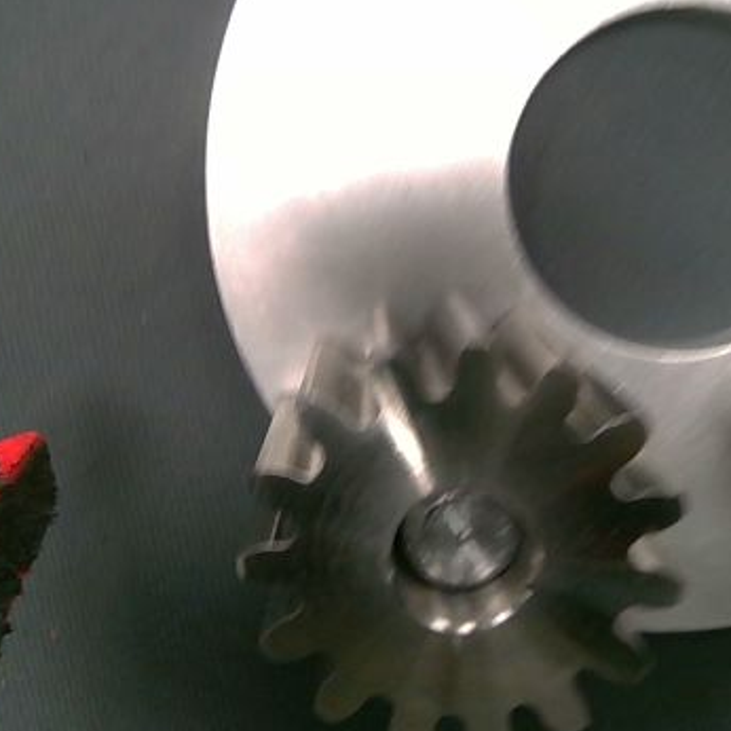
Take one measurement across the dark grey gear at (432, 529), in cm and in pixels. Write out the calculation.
Real size ≈ 4.5 cm
Opposite edges: (260, 449), (616, 616)
Apparent size = √((616 - 260)² + (616 - 449)²) = 393 px
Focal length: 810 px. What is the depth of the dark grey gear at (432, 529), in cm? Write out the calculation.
Depth = focal length · real size / apparent size = 810 · 4.5 / 393 = 9.3 cm
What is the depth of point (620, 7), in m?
0.117
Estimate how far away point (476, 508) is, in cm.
9.3
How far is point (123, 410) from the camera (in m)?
0.127
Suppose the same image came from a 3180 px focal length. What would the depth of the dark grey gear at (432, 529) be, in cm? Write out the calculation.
Depth = focal length · real size / apparent size = 3180 · 4.5 / 393 = 36.4 cm
